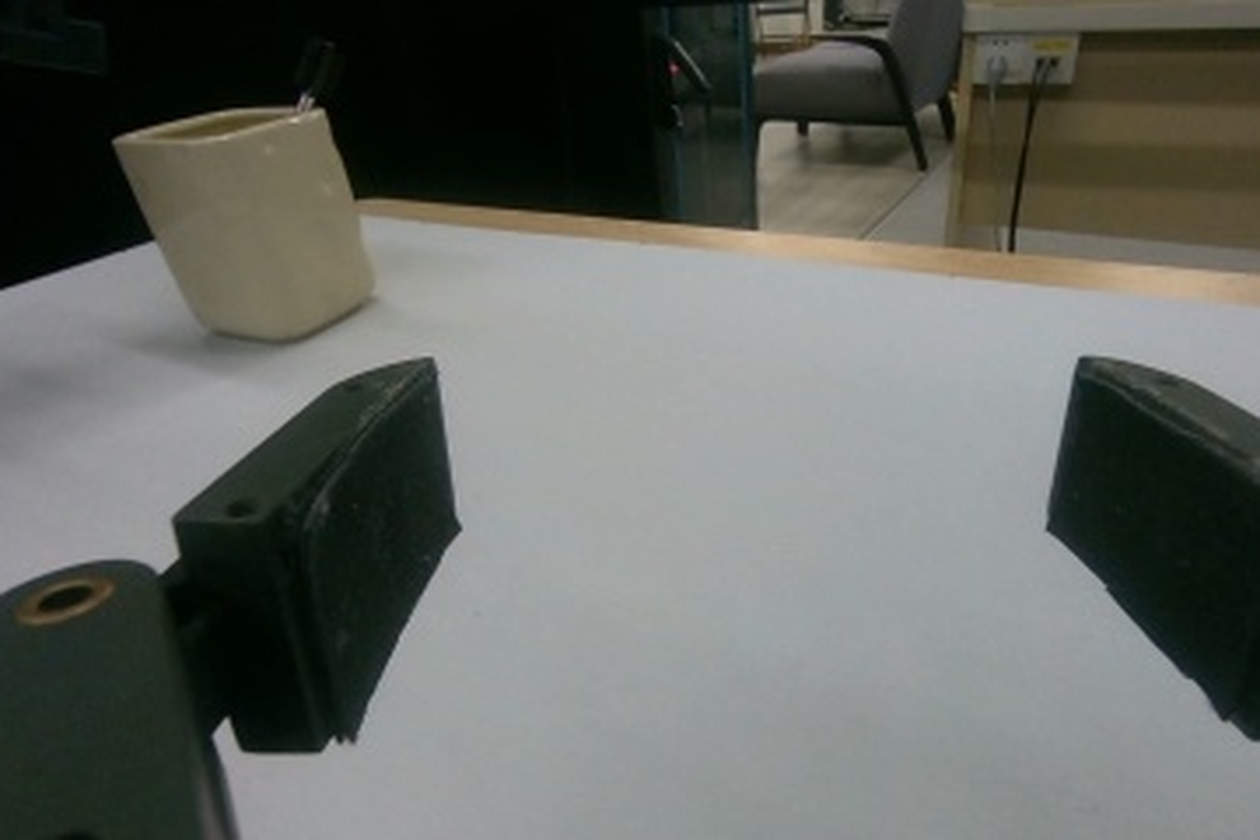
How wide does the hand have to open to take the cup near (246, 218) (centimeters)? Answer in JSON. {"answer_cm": 10.1}
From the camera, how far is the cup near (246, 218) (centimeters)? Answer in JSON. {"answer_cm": 37.5}
